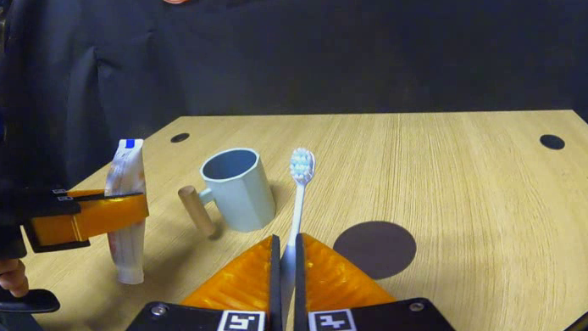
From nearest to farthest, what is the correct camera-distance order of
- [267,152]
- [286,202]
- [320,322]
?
[320,322]
[286,202]
[267,152]

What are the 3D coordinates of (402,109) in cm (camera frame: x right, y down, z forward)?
(24.4, -13.2, 55.8)

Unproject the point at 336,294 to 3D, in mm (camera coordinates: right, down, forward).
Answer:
(17, 59, 96)

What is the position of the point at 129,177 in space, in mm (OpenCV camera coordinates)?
(-158, 20, 229)

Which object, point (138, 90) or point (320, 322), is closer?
point (320, 322)

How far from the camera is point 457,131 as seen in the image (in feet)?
1.487

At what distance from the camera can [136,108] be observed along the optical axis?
74.9 cm

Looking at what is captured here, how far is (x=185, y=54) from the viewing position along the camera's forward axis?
23.86 inches

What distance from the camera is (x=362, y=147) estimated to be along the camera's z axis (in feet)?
1.597

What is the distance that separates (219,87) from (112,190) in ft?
1.679

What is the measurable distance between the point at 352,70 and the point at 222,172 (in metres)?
0.361

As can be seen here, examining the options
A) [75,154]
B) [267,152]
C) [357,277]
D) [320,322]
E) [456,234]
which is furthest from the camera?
[75,154]

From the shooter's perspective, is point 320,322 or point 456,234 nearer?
point 320,322

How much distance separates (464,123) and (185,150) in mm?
628

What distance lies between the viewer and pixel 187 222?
39.5cm

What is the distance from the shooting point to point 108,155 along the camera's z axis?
90.0cm

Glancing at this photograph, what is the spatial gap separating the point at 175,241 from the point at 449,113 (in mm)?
590

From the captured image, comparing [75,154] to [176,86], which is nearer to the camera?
[176,86]

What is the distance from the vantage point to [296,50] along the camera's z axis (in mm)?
535

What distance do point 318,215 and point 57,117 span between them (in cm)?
103.6

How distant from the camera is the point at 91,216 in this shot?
0.184 metres

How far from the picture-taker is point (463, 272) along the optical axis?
0.757 feet

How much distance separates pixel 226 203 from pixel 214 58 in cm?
45.6
